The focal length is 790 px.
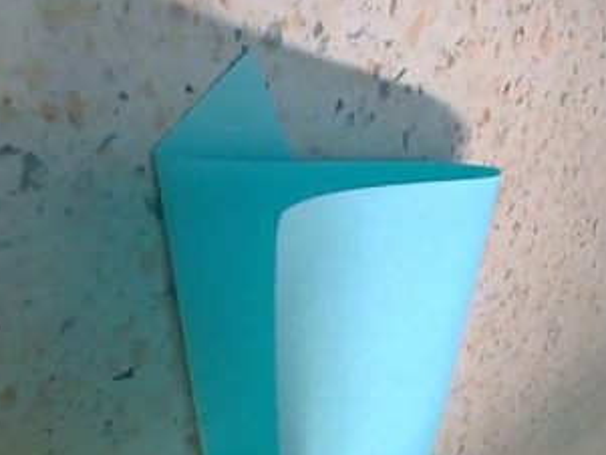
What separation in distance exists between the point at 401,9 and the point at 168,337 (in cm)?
6.0

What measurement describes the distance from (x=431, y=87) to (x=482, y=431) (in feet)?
0.395

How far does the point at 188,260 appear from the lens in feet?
0.304

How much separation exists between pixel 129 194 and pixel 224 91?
0.017 metres

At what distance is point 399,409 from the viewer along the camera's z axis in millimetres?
155

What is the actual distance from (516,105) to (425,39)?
0.046 m

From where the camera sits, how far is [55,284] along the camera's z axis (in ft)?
0.263

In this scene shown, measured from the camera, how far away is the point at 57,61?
74 millimetres

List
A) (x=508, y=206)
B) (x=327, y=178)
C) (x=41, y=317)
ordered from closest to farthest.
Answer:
1. (x=41, y=317)
2. (x=327, y=178)
3. (x=508, y=206)

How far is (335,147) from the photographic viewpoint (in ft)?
0.379

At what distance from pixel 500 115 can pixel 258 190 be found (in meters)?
0.085

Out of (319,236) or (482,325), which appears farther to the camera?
(482,325)

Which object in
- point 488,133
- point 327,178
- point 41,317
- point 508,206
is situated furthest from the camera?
point 508,206

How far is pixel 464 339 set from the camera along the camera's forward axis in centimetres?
18.2

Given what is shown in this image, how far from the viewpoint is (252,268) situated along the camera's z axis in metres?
0.094

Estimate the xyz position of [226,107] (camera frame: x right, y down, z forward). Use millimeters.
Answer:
(-9, -14, 94)

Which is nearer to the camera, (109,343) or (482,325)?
(109,343)

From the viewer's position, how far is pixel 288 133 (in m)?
0.106

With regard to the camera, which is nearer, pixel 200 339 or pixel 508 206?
pixel 200 339

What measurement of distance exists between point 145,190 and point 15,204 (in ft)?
0.055

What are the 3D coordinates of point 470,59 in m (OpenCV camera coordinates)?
(0.029, -0.029, 0.143)

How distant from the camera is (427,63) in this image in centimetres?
13.1

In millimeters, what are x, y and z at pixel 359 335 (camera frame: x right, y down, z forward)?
(9, 18, 128)
